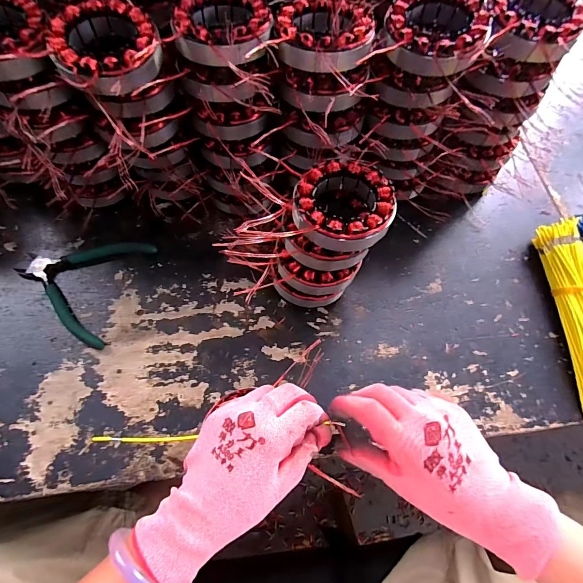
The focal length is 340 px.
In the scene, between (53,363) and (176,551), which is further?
(53,363)

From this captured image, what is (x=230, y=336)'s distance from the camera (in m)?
0.360

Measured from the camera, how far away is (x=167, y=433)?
0.310m

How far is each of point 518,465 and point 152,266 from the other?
3.186ft

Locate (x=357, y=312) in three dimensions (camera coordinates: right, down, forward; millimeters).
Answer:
(74, 24, 384)

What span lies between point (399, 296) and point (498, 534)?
0.233 metres

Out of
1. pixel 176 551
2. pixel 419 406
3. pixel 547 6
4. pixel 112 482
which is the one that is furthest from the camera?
pixel 547 6

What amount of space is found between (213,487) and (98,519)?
25.8cm

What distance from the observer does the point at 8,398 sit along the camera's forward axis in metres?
0.313

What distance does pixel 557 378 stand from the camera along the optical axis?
0.362 metres

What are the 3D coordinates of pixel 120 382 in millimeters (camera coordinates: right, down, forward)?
(-174, 92, 331)

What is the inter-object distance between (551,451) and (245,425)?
958 mm

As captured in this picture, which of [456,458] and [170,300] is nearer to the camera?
[456,458]

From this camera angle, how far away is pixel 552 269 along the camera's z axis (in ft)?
1.313

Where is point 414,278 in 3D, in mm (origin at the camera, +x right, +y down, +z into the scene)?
(145, -14, 408)

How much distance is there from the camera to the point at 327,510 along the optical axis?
2.521 ft

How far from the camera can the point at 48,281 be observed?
1.197ft

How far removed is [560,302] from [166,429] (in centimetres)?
44.0

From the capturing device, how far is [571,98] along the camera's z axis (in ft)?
1.800

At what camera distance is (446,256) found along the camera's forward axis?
1.394ft

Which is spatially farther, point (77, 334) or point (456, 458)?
point (77, 334)

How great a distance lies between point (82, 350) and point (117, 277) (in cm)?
8.9

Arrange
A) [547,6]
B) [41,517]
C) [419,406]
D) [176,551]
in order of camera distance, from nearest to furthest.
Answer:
[176,551] < [419,406] < [547,6] < [41,517]
